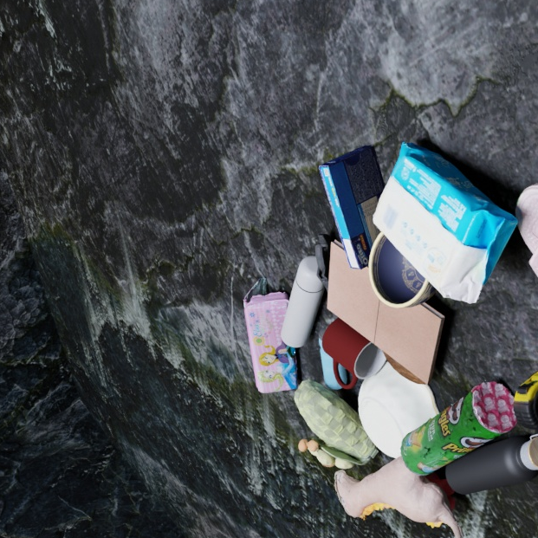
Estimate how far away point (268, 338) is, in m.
1.496
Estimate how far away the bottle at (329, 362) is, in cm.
139.0
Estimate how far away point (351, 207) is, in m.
1.065
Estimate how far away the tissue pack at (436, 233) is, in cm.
93.1
